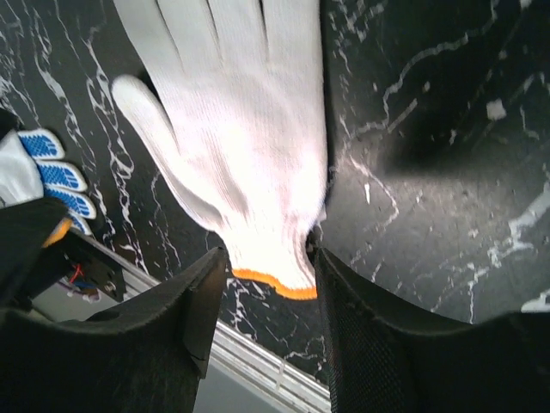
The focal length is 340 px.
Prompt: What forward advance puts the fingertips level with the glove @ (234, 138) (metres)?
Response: It's 0.070m.

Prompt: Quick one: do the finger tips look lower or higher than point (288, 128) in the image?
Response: In the image, the finger tips appear lower than point (288, 128).

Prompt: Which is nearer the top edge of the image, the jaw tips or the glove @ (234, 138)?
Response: The glove @ (234, 138) is nearer the top of the image than the jaw tips.

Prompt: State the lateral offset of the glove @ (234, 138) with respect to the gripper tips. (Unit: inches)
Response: It comes to 0.8in left.

